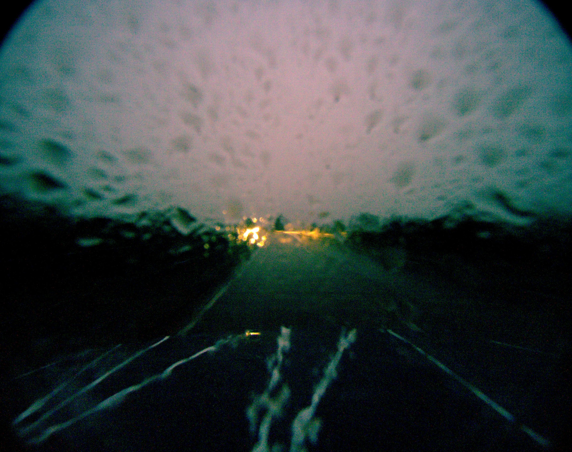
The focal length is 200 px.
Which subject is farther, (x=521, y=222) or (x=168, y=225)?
(x=168, y=225)

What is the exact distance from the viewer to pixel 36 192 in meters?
15.0

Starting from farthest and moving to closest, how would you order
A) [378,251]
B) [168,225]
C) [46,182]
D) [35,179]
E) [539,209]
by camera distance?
[168,225], [539,209], [46,182], [35,179], [378,251]

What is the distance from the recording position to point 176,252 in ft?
23.5

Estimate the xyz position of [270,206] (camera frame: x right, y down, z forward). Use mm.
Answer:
(-273, -355, 3237)

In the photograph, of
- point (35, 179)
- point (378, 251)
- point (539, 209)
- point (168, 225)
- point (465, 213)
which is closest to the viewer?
point (378, 251)

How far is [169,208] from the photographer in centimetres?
5962

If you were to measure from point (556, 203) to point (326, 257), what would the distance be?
93.7 feet

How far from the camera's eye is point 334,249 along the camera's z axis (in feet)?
45.8

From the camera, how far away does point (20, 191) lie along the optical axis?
1449 centimetres

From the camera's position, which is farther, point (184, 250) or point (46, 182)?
point (46, 182)

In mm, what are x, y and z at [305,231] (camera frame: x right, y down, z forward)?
(3728, 611, 41226)

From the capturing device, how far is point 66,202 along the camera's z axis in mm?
16660

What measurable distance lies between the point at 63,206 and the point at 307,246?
20.1 meters

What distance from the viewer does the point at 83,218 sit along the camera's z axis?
1818cm

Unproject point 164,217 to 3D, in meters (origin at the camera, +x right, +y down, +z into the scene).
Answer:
(-35.53, -3.05, 58.32)

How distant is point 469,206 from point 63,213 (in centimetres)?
4486

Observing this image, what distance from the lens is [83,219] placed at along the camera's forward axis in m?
18.1

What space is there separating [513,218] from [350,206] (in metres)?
31.9

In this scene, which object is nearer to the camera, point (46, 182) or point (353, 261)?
point (353, 261)

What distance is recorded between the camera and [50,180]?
15.2 metres

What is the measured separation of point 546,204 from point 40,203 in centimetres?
4683

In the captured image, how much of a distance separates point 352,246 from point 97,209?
79.4 ft
